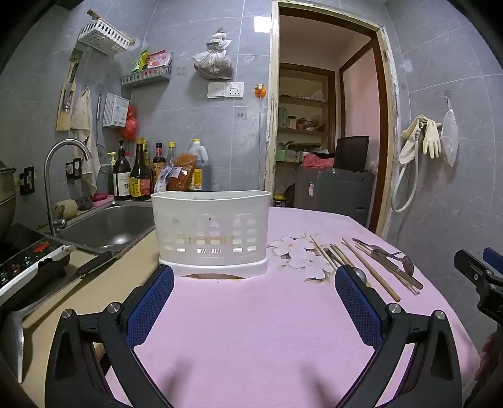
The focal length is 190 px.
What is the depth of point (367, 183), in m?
1.271
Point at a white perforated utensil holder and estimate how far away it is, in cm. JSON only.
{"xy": [207, 233], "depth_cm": 26.6}
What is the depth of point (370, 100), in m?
1.169
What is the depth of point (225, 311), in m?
0.216
